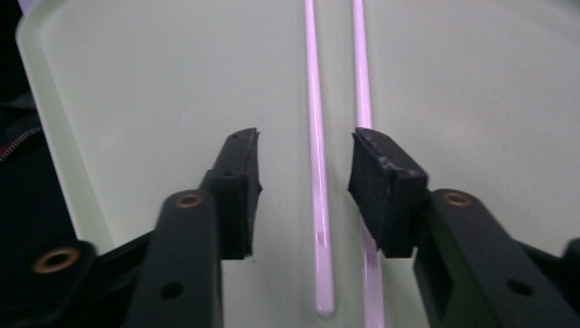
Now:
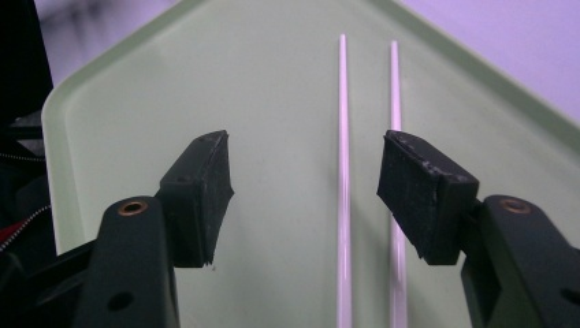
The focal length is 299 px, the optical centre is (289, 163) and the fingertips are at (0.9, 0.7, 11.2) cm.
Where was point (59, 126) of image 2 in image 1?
[38, 55]
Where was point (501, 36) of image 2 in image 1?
out of view
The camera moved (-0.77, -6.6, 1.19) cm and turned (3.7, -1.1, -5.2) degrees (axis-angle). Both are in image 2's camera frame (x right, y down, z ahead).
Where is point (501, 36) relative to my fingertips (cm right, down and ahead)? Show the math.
Same point in image 1: out of view, so can't triangulate
Depth ~ 17.6 cm
Right of the camera ~ 12.7 cm
Down from the camera ~ -7.6 cm
From the fingertips = (right, down, depth) - fingertips = (12.7, -7.6, 17.6) - (0.9, 0.7, 11.2) = (11.8, -8.3, 6.4) cm
Would closing now pinch that exact spot? no
